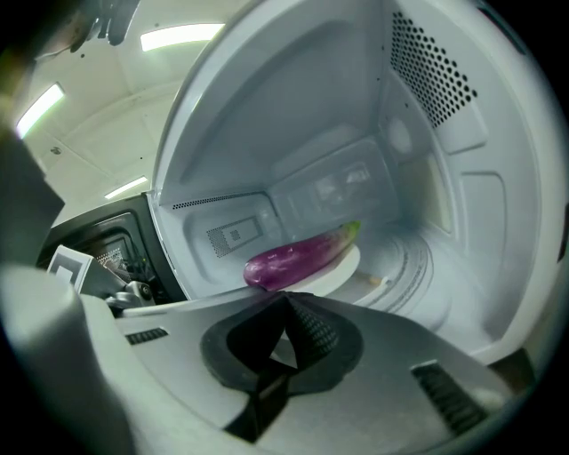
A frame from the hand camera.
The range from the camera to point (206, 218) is 8.4 in.
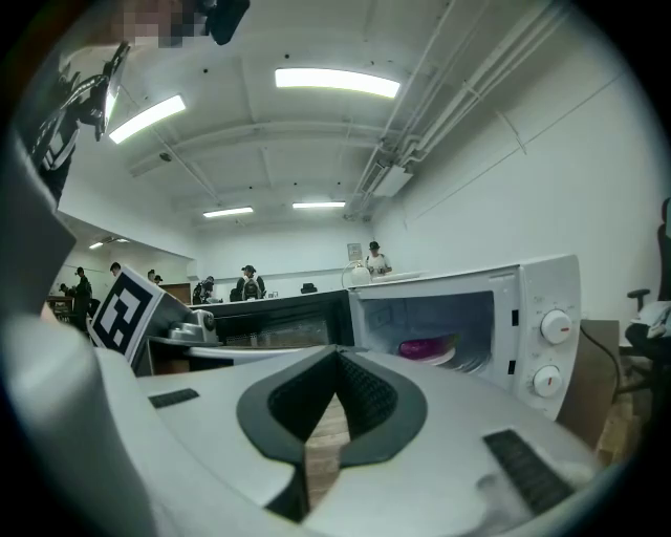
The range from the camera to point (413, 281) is 10.5 in.
